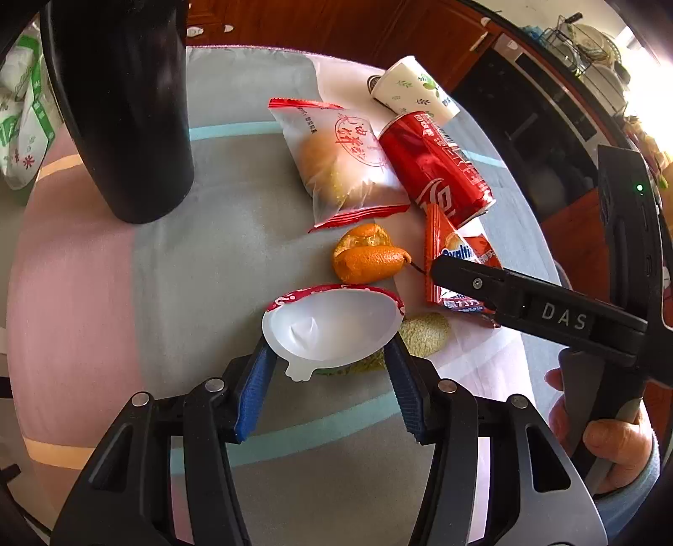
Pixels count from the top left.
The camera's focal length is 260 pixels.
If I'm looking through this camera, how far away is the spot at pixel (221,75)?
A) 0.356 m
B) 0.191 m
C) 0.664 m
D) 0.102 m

B)

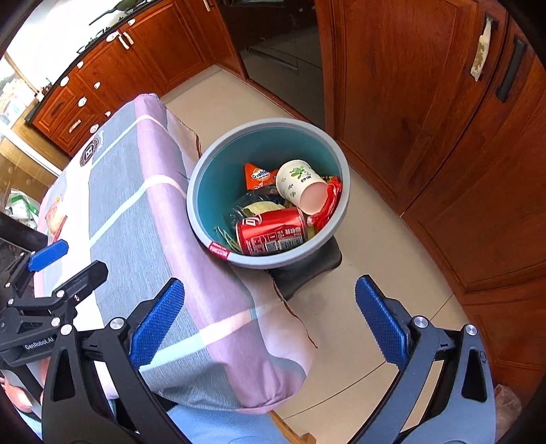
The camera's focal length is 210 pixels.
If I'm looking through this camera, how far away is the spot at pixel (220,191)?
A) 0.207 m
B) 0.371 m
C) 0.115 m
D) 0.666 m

B)

